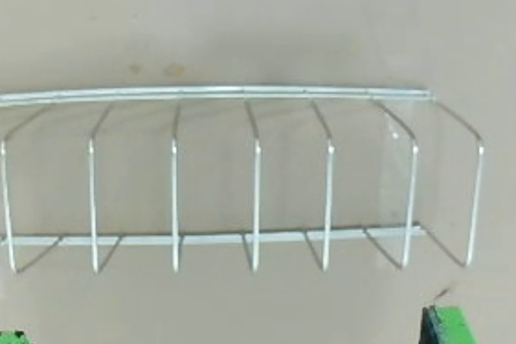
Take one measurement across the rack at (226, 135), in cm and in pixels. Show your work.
Actual span ≈ 11.2 cm
Edges: (176, 87), (178, 269)
Span in the image = √((178 - 176)² + (269 - 87)²) = 182 px
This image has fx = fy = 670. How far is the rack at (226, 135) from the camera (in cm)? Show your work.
Depth = focal length × actual span / span in the image = 670 × 11.2 / 182 = 41.2 cm
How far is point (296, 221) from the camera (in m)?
0.412
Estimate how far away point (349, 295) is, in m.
0.426
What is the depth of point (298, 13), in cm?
38.0
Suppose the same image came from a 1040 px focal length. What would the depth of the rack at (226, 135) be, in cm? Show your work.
Depth = focal length × actual span / span in the image = 1040 × 11.2 / 182 = 64.0 cm
